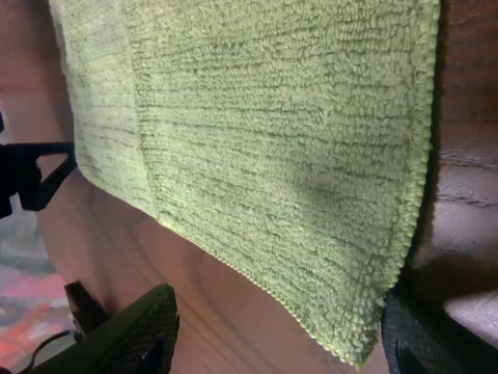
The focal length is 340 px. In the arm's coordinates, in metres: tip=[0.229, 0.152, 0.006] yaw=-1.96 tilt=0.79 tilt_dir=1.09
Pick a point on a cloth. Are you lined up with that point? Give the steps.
Cloth: at (251, 102)
Where the gripper would land if it went straight down: (319, 279)
Gap right in the picture: about -0.034 m
Gap up in the picture: about 0.052 m
Picture right, in the arm's axes = (cos(yaw), sin(yaw)) = (cos(-1.96), sin(-1.96)) = (-0.379, -0.925)
Picture up, in the arm's axes = (-sin(yaw), cos(yaw)) = (0.925, -0.379)
Move = gap right * picture right + gap up * picture up = -0.034 * (-0.379, -0.925) + 0.052 * (0.925, -0.379) = (0.061, 0.012) m
New position = tip + move = (0.229, 0.152) + (0.061, 0.012) = (0.290, 0.164) m
Distance to move = sqrt(0.061^2 + 0.012^2) = 0.062 m
Lined up (within 0.02 m)? 0.062 >= 0.02, so no
